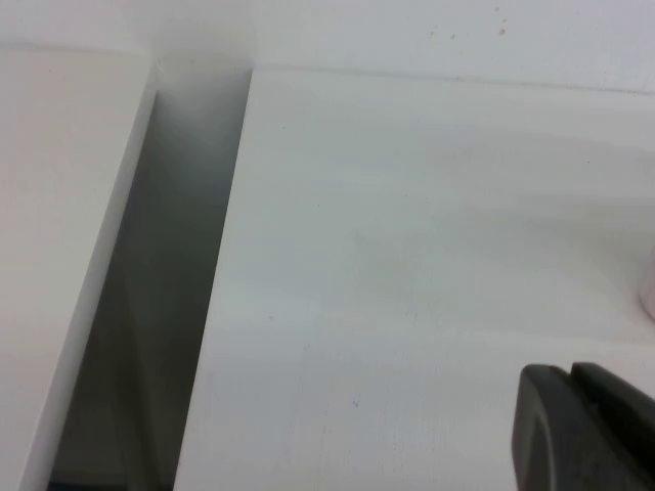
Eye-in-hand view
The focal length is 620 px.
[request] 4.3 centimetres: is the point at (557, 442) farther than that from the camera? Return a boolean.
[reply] True
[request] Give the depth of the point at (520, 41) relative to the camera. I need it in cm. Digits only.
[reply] 56.7
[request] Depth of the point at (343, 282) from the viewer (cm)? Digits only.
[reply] 35.7
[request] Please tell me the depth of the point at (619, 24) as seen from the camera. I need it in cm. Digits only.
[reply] 55.9
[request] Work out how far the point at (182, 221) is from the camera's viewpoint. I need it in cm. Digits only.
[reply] 68.2
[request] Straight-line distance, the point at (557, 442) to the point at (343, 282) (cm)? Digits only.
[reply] 27.5
